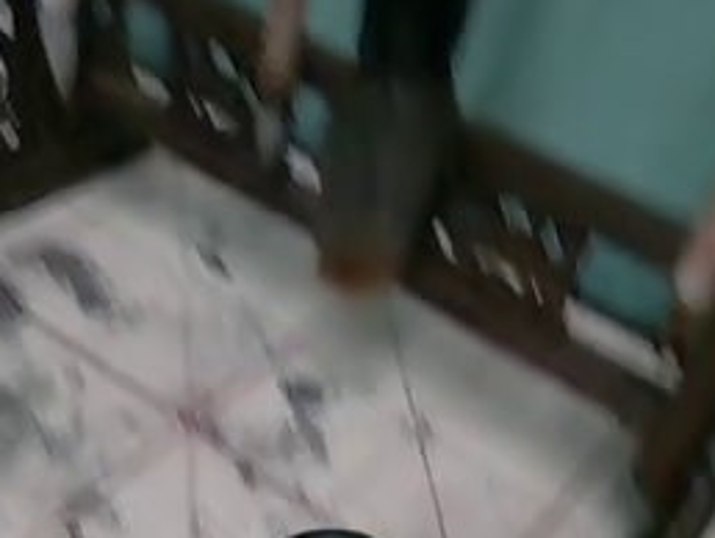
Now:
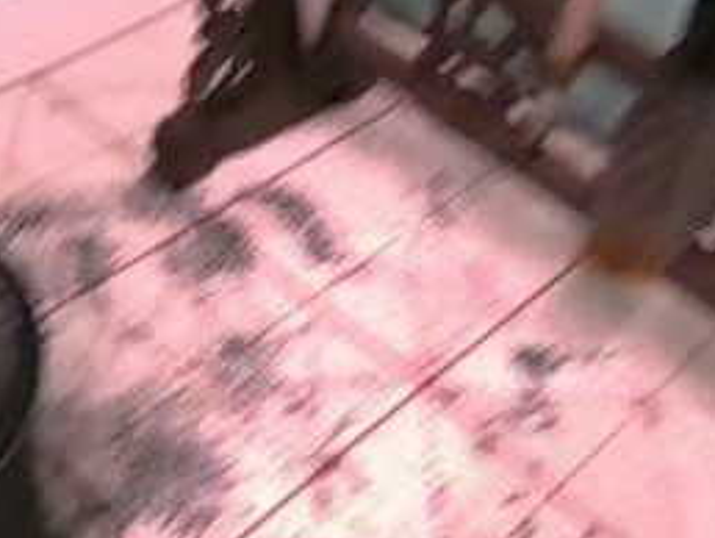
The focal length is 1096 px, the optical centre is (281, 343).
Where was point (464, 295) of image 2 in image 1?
[238, 337]
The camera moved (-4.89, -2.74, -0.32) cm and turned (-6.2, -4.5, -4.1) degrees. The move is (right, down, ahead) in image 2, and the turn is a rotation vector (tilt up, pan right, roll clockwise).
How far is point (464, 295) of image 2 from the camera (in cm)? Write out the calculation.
Same point in image 1: (238, 337)
Lens distortion: small
Corrected for the turn = (238, 337) rotated by (6.2, 4.5, 4.1) degrees = (329, 218)
Disparity in x = 329 - 464 = -135 px
Pixels from centre = 329 - 281 = 48 px
Depth = (focal length * move right - pixels from centre * move ahead) / disparity = (1096 * (-4.89) - 48 * (-0.32)) / (-135) = (-5359.44 - (-15.36)) / (-135) = -5344.08 / (-135) = 39.6 cm
